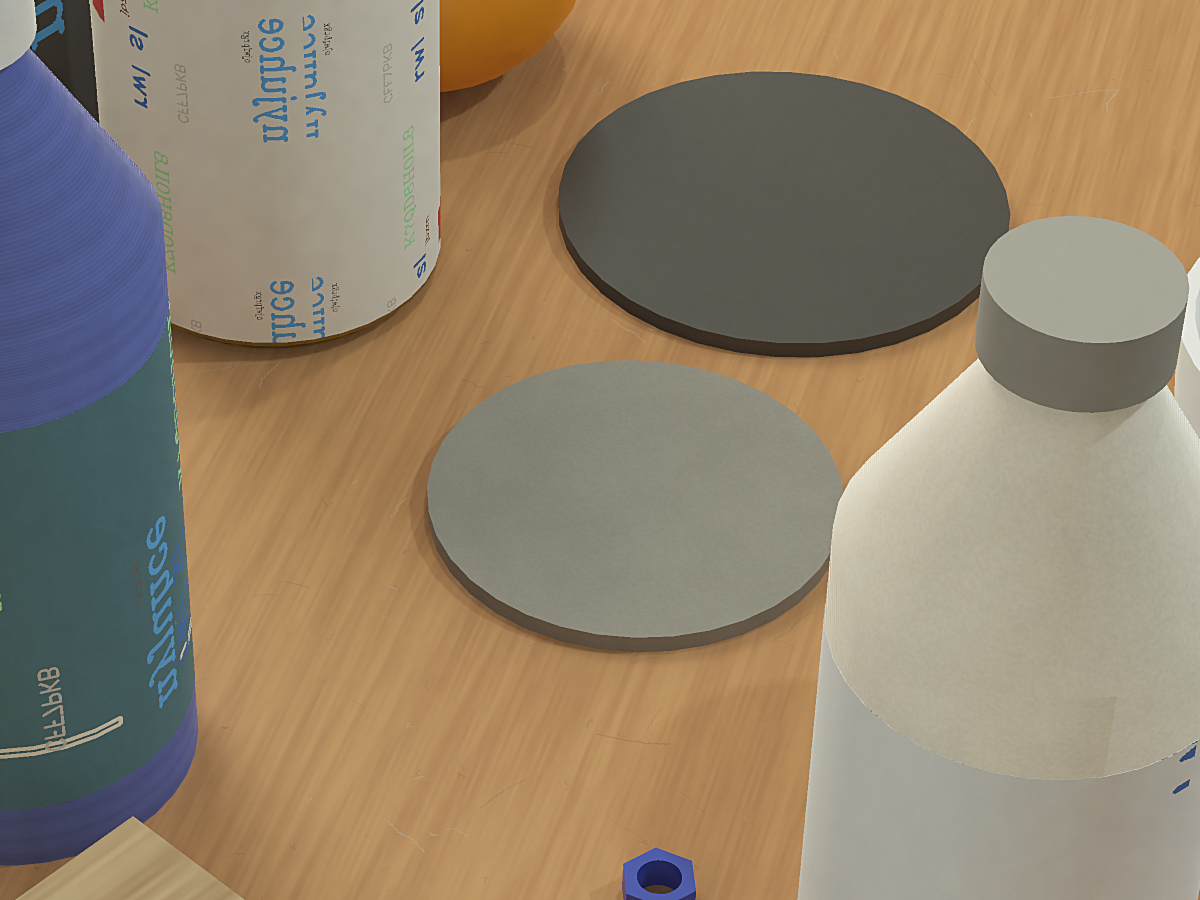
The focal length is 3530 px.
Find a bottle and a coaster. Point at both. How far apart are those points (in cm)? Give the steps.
Bottle: pixel (1023, 605), depth ≈ 52.1 cm
Coaster: pixel (782, 214), depth ≈ 80.6 cm
Offset in the image plane ≈ 8.0 cm
Depth offset = 80.6 - 52.1 = 28.5 cm
Distance = √(offset in the image plane² + depth offset²) = √(8.0² + 28.5²) = 29.6 cm
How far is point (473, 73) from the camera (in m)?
0.82
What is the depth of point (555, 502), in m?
0.73
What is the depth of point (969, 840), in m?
0.55
